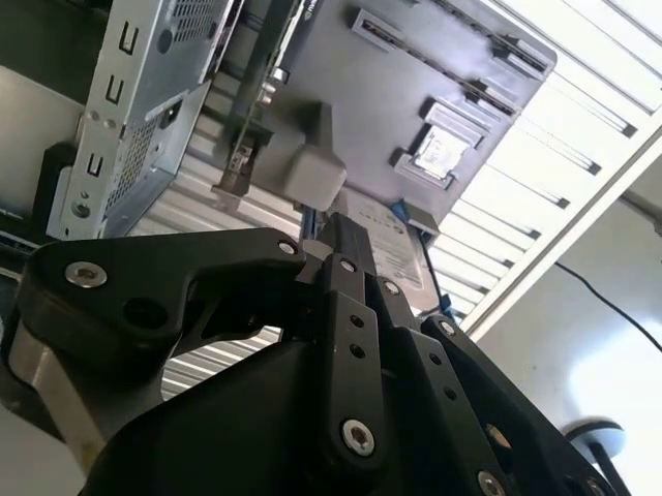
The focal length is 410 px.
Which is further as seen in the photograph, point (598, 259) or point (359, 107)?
point (598, 259)

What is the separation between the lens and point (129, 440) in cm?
5.4

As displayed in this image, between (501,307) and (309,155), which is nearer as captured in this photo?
(309,155)

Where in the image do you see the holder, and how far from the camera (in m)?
(414, 62), 0.314 m

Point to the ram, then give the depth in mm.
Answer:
(245, 124), 266 mm

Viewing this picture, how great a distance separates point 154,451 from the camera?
5.4 cm

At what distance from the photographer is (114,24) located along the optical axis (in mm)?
156

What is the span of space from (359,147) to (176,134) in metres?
0.15

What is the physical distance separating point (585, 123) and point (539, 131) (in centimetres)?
4.0

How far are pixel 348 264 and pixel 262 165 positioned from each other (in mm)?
258

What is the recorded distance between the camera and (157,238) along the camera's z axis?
9.0cm

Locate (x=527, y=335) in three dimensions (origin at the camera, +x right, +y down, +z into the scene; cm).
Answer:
(60.3, 27.0, 124.8)

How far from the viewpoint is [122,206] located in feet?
0.93

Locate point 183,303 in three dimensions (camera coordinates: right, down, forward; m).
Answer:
(-0.028, 0.011, 0.077)

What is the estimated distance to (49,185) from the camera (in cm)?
19.4

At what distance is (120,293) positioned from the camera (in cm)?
7.1

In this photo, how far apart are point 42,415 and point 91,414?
20 millimetres

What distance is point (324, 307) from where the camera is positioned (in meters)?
0.10
